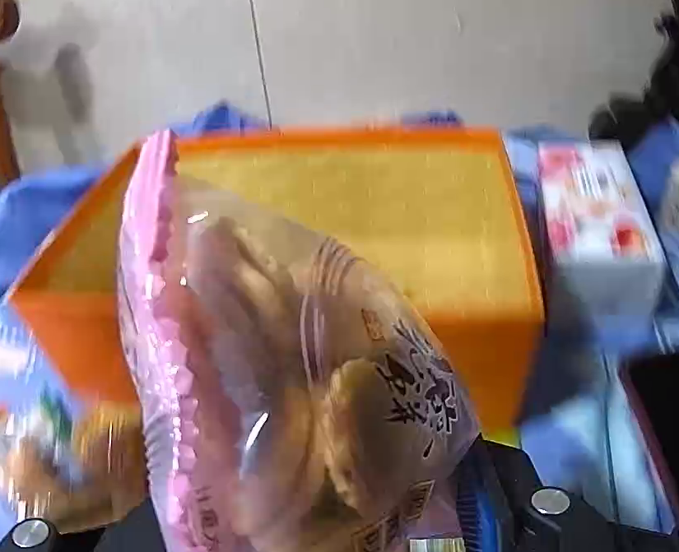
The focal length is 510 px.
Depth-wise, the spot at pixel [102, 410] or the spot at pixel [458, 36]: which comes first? The spot at pixel [102, 410].
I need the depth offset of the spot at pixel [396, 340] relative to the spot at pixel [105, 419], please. -8.6 inches.
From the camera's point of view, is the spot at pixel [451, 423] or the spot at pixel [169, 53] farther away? The spot at pixel [169, 53].
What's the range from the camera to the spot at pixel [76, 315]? 11.1 inches.
